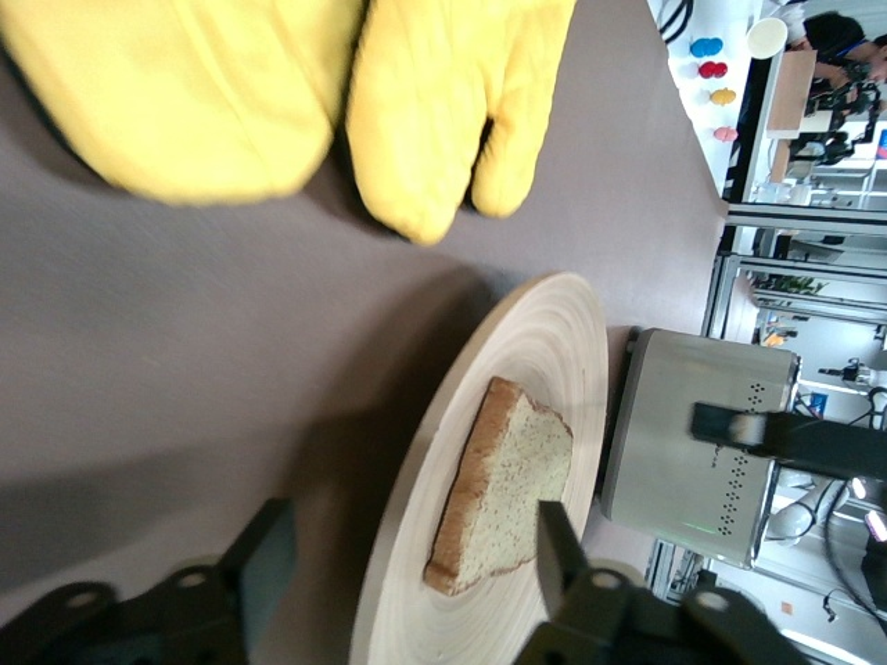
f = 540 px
**Question:** Along the gripper's own up/down axis, how far is the plate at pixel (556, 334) from the gripper's pointing line?
**Answer:** Move 5.2 cm up.

**Question:** Can you see if the bread is left of the fingertips?
**Answer:** no

**Question:** how much left or right till im lined up with the plate
**Answer:** Around 7.0 cm right.

**Question:** How far ahead, along the approach direction, is the plate from the gripper fingers?
**Answer:** Approximately 13.9 cm.

